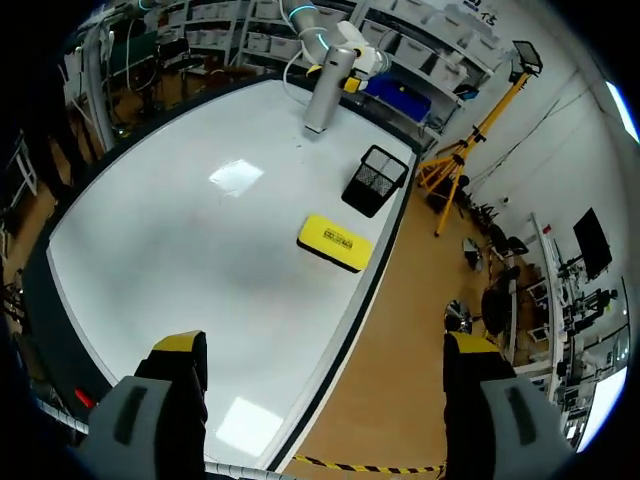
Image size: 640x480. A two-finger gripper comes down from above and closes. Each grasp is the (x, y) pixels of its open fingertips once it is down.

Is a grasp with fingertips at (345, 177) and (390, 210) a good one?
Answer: No

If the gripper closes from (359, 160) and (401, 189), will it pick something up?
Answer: Yes

